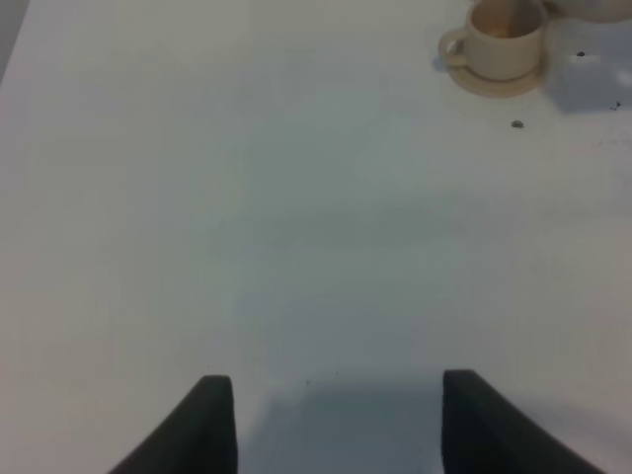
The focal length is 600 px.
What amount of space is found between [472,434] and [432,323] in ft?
0.738

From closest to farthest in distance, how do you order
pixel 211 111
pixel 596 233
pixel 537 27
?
pixel 596 233, pixel 537 27, pixel 211 111

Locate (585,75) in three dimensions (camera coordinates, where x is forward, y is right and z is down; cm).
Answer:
(41.0, 18.3, -10.7)

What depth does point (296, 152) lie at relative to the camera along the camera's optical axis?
409 millimetres

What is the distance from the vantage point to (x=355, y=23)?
0.482 metres

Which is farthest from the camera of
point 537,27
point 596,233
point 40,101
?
point 40,101

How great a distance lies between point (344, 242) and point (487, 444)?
0.268m

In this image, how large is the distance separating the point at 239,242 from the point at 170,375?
0.090 metres

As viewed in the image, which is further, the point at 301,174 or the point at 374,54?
the point at 374,54

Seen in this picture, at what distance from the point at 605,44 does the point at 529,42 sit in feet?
0.251

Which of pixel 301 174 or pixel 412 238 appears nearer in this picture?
pixel 412 238

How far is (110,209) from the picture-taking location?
1.322 ft

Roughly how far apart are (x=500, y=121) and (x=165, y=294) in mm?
240

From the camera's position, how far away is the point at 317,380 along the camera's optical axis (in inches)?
12.24

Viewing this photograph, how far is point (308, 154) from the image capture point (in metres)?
0.406

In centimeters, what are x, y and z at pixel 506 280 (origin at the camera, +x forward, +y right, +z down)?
(32.8, 10.4, 2.6)

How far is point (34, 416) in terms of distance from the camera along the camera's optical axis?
0.323 metres

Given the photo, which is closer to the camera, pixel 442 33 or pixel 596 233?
pixel 596 233

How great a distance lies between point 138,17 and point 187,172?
7.89 inches

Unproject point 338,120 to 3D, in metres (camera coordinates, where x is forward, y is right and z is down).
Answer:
(0.421, 0.016, -0.079)

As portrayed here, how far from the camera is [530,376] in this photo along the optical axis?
296 millimetres

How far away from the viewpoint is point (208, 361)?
32.6cm

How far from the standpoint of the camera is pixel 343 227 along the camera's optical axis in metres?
0.366
